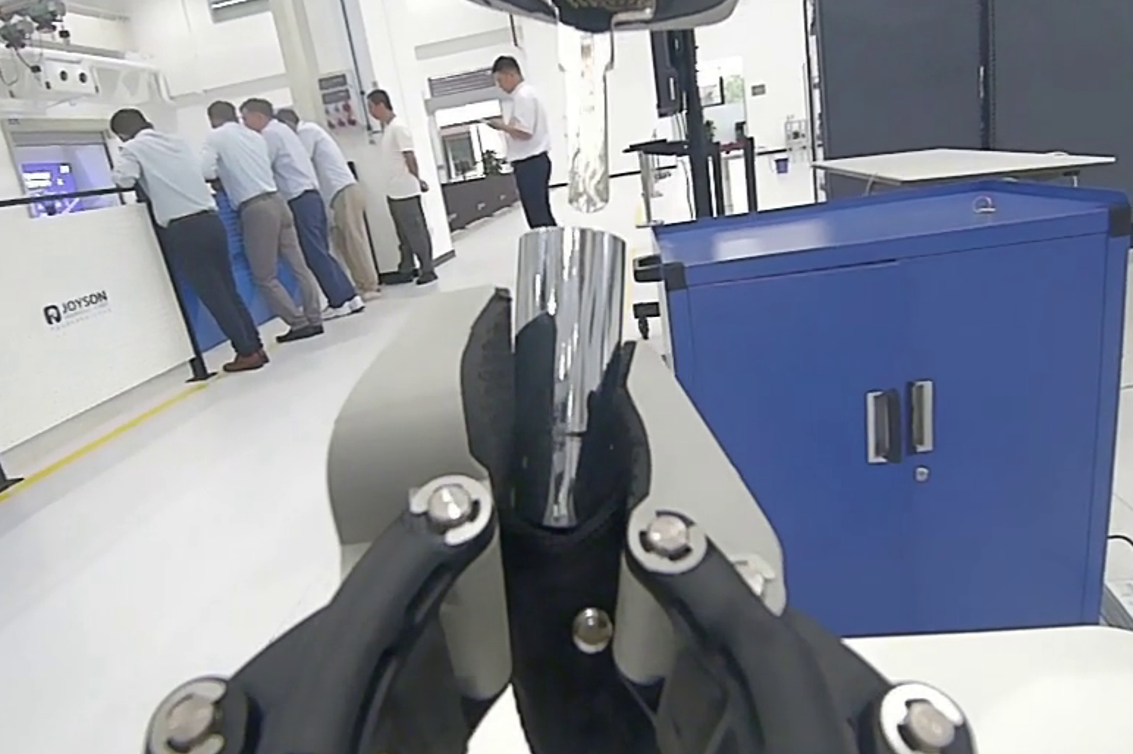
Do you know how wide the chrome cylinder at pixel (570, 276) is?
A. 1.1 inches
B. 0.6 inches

B. 0.6 inches

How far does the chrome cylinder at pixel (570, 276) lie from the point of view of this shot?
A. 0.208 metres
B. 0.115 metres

B. 0.115 metres

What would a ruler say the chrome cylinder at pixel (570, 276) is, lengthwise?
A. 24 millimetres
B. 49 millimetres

B. 49 millimetres

